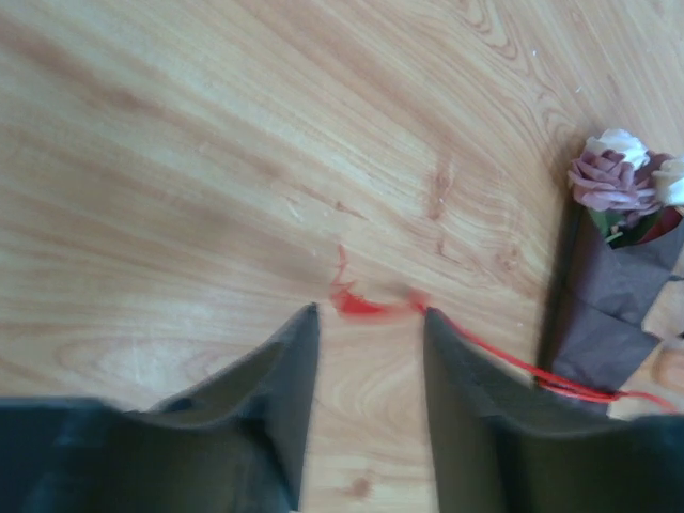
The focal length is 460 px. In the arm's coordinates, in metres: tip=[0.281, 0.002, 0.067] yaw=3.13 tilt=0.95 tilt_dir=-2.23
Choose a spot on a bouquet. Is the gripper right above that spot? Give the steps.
Bouquet: pixel (635, 184)
Going straight down, the gripper lands at: (277, 280)
Gap right in the picture: about 0.254 m
Gap up in the picture: about 0.041 m
Picture right, in the arm's axes = (cos(yaw), sin(yaw)) = (cos(3.13), sin(3.13)) = (-1.000, 0.012)
Picture up, in the arm's axes = (-sin(yaw), cos(yaw)) = (-0.012, -1.000)
Move = gap right * picture right + gap up * picture up = 0.254 * (-1.000, 0.012) + 0.041 * (-0.012, -1.000) = (-0.254, -0.038) m
Goal = tip + move = (0.281, 0.002) + (-0.254, -0.038) = (0.027, -0.036) m
Distance to move = sqrt((-0.254)^2 + (-0.038)^2) = 0.257 m
Lined up (within 0.02 m)? 0.257 >= 0.02, so no
